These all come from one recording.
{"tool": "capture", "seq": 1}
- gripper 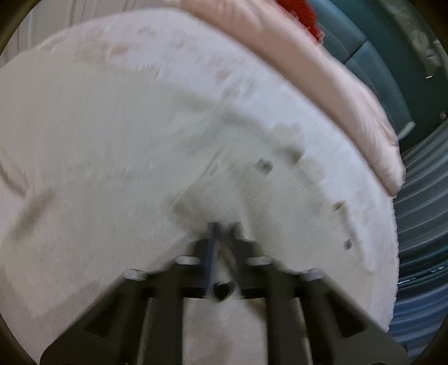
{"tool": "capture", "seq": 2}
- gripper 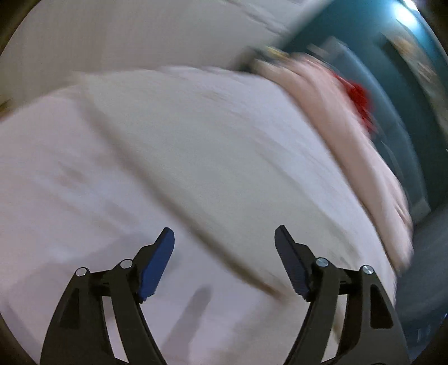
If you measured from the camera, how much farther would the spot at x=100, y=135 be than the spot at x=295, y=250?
Around 4.2 centimeters, I think.
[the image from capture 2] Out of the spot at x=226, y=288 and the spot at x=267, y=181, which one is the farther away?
the spot at x=267, y=181
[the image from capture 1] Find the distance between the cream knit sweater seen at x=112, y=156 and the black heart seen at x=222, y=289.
Looks like 13.1 centimeters.
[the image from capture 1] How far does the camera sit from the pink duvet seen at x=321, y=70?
Roughly 41.7 centimeters from the viewpoint.
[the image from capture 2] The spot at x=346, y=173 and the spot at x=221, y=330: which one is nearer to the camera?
The spot at x=221, y=330.
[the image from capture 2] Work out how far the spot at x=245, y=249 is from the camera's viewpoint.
Somewhere near 15.7 centimeters.
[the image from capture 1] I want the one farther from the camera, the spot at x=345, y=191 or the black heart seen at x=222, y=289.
Farther: the spot at x=345, y=191
